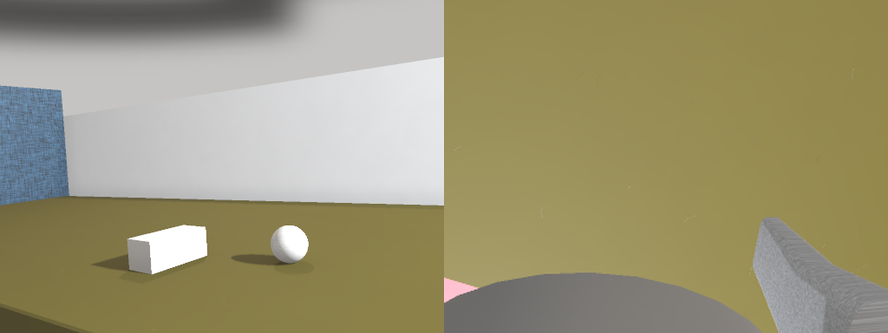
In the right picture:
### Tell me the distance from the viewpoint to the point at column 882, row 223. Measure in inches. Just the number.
21.4

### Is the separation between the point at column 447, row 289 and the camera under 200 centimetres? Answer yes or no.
yes

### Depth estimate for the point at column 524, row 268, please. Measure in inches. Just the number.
19.5

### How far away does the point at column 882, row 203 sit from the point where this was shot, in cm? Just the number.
53.2

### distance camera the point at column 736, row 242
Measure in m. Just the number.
0.519

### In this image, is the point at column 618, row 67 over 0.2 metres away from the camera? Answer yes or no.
yes

